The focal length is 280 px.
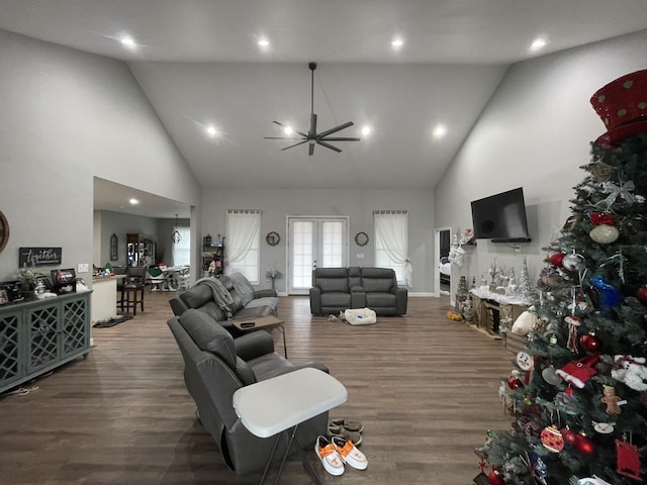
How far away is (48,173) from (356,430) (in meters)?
4.25

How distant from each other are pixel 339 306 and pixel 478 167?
3.92 meters

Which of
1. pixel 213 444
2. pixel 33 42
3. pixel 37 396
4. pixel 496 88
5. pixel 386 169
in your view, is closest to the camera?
pixel 213 444

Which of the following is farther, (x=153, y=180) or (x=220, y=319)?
(x=153, y=180)

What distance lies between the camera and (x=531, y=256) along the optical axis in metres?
4.11

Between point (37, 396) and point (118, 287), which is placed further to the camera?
point (118, 287)

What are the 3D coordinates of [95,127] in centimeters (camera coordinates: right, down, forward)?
(-314, -158, 382)

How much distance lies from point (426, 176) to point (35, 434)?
7.78 m

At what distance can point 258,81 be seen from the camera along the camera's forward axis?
4770mm

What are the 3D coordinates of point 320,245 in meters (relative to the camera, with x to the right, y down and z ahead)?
(-0.07, 0.07, 7.93)

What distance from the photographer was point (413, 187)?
7.78 m

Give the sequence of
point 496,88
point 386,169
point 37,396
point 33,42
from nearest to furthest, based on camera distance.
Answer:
point 37,396 → point 33,42 → point 496,88 → point 386,169

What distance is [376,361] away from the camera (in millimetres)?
3424

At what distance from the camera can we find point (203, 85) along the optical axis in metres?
4.84

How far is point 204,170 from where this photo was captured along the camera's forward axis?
7.05 metres

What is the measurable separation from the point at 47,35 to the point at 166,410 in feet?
13.6

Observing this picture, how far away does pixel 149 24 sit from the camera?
2.92 metres

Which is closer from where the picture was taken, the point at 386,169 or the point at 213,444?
the point at 213,444

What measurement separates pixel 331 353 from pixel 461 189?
15.4ft

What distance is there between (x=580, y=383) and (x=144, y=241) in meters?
11.9

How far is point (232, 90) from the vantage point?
4.92 m

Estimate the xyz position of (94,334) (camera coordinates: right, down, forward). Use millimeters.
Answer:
(-3582, 1447, 4344)

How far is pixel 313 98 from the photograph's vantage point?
5.14 m
